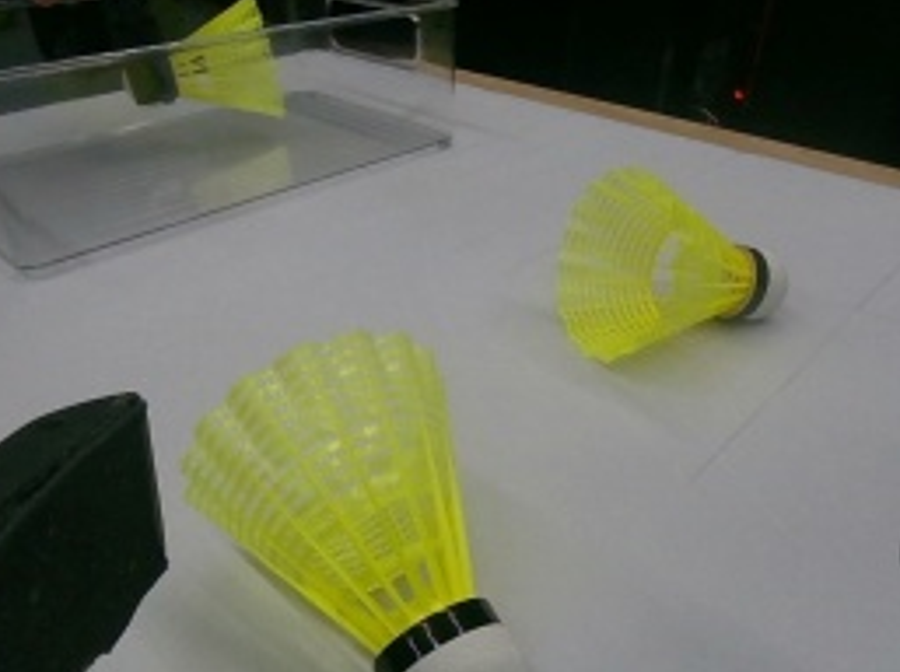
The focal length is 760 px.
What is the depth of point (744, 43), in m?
1.698
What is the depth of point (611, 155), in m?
0.436
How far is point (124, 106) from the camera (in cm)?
29.9
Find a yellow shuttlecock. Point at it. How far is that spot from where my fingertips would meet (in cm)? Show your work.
Where the fingertips would meet: pixel (527, 457), depth ≈ 11.2 cm
Yellow shuttlecock: pixel (316, 463), depth ≈ 14.9 cm
Ahead = object depth - fingertip depth = 14.9 - 11.2 = 3.7 cm
Right of the fingertips ≈ -3.8 cm
Down from the fingertips ≈ 0.4 cm
Straight-line distance = √(ahead² + right² + down²) = √(3.7² + (-3.8)² + 0.4²) = 5.3 cm
